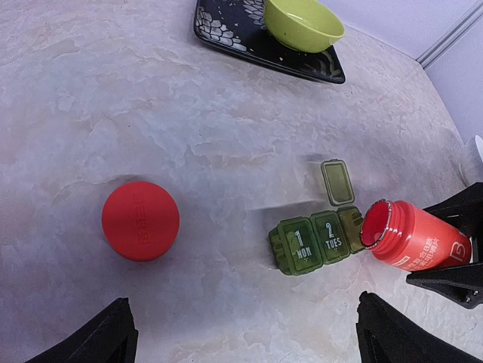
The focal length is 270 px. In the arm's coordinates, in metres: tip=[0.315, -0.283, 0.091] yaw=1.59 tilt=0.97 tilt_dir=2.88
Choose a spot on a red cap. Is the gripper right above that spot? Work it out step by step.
Red cap: at (139, 212)
Where the gripper would land: (198, 309)
Error right in the image ≈ -0.044 m
Error up in the image ≈ 0.059 m
Image right, in the arm's axes = (cos(yaw), sin(yaw)) = (cos(1.59), sin(1.59)) = (-0.019, 1.000)
Image up, in the arm's axes = (-sin(yaw), cos(yaw)) = (-1.000, -0.019)
Move = error right × image right + error up × image up = -0.044 × (-0.019, 1.000) + 0.059 × (-1.000, -0.019) = (-0.058, -0.045) m
New position = tip + move = (0.315, -0.283) + (-0.058, -0.045) = (0.257, -0.328) m
Distance to move = √((-0.058)² + (-0.045)²) = 0.073 m
Lined up (within 0.02 m)? 0.073 ≥ 0.02, so no
